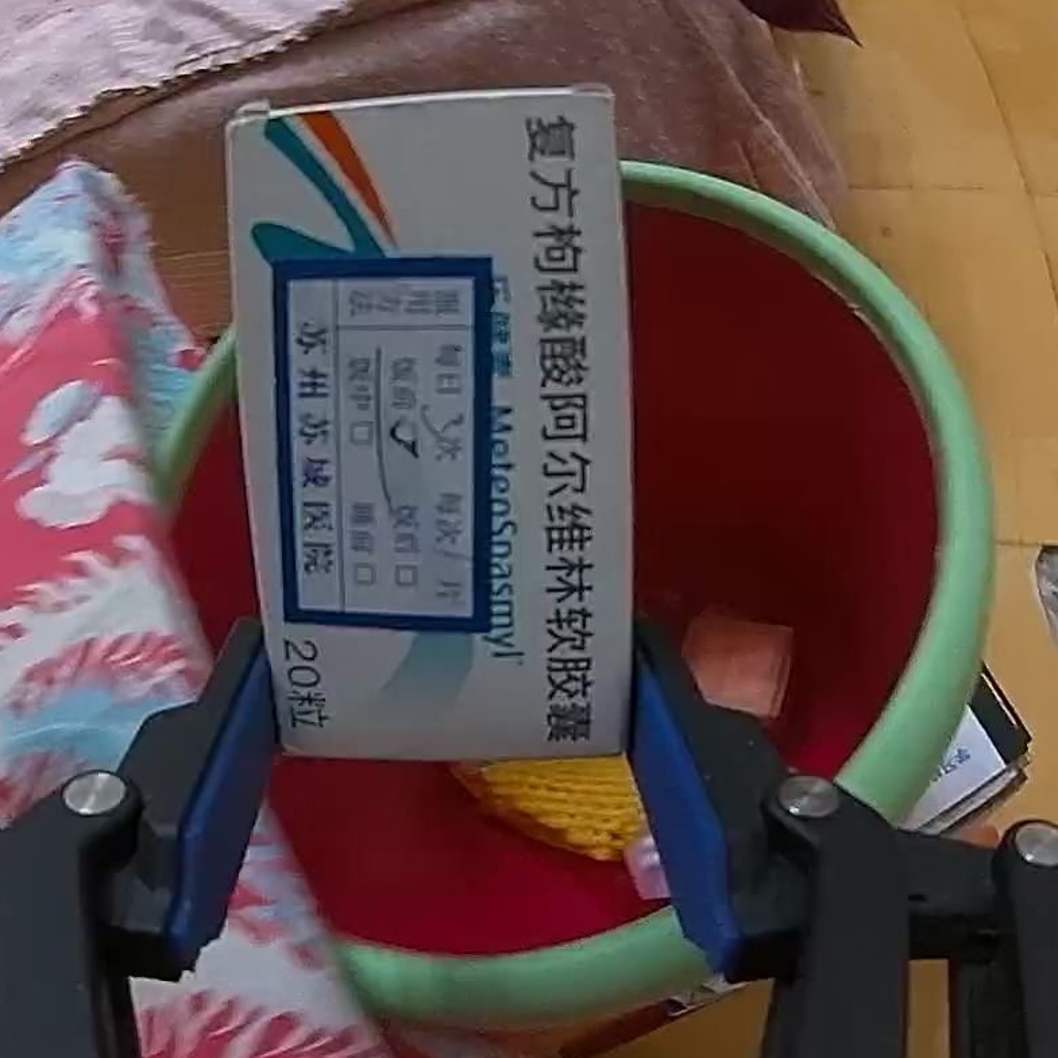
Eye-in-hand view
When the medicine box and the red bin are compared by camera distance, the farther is the red bin.
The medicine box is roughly 5 cm across.
